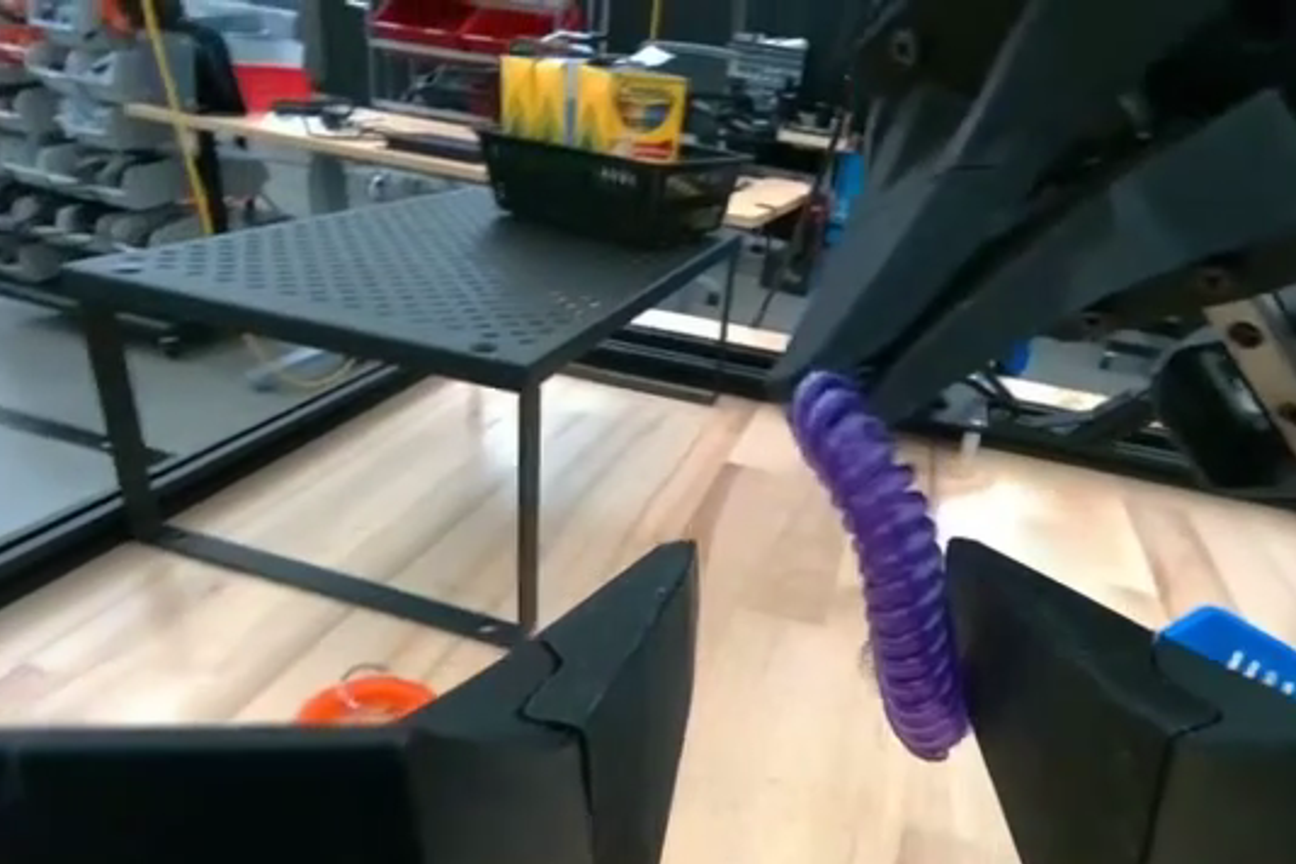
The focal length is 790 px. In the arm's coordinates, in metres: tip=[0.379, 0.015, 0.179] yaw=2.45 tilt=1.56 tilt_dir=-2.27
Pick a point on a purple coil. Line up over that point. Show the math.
Purple coil: at (848, 445)
Going straight down, the gripper lands at: (826, 581)
Gap right in the image ~ -0.001 m
Gap up in the image ~ -0.005 m (measured in the arm's xy plane; from this camera angle, the point appears above the landing spot)
Image right, in the arm's axes = (cos(yaw), sin(yaw)) = (cos(2.45), sin(2.45)) = (-0.770, 0.638)
Image up, in the arm's axes = (-sin(yaw), cos(yaw)) = (-0.638, -0.770)
Move = gap right * image right + gap up * image up = -0.001 * (-0.770, 0.638) + (-0.005) * (-0.638, -0.770) = (0.004, 0.003) m
New position = tip + move = (0.379, 0.015) + (0.004, 0.003) = (0.383, 0.018) m
Length of the move = sqrt(0.004**2 + 0.003**2) = 0.005 m
Lined up already (within 0.02 m)? 0.005 < 0.02, so yes
